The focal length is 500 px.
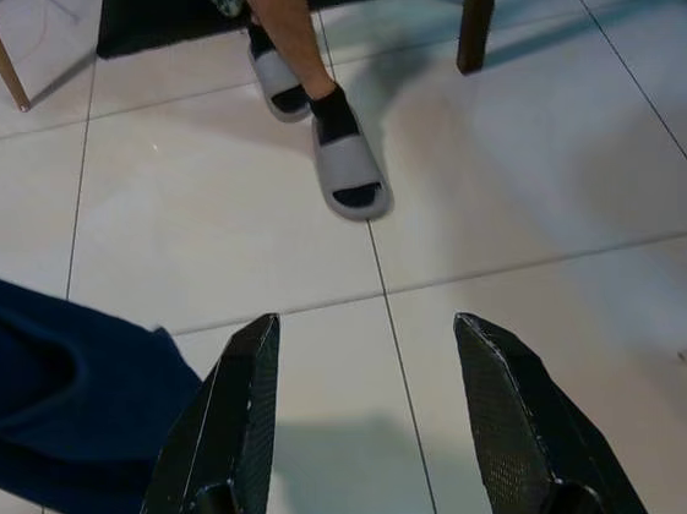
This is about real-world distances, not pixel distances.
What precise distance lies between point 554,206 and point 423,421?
0.432m

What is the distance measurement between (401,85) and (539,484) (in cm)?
105.0

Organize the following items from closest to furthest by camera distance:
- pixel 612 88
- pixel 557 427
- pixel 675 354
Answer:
1. pixel 557 427
2. pixel 675 354
3. pixel 612 88

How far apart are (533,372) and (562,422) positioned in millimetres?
11

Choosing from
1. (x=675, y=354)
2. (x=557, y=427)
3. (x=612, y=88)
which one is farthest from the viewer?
(x=612, y=88)

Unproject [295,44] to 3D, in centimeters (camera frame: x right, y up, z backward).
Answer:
(-8.3, 36.1, -86.0)

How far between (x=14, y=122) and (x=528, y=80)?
3.788ft

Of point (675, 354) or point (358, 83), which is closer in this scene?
point (675, 354)

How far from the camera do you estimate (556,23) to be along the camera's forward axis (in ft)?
3.443

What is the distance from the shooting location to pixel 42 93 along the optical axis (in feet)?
3.937

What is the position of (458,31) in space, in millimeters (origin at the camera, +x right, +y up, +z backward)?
(244, 481, -1090)

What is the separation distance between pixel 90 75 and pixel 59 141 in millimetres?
204

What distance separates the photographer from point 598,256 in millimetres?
845

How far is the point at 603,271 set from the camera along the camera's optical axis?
2.741 ft

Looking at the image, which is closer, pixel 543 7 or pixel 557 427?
pixel 557 427

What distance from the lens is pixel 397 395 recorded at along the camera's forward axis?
0.754 m

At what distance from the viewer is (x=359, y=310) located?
0.824 m

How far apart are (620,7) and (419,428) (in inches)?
37.06

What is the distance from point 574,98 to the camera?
955mm

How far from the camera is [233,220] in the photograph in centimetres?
93.3

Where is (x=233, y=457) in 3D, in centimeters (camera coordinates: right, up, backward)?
(-1.6, -2.9, -7.0)

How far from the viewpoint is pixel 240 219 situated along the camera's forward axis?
93.1 centimetres

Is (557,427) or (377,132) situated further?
(377,132)
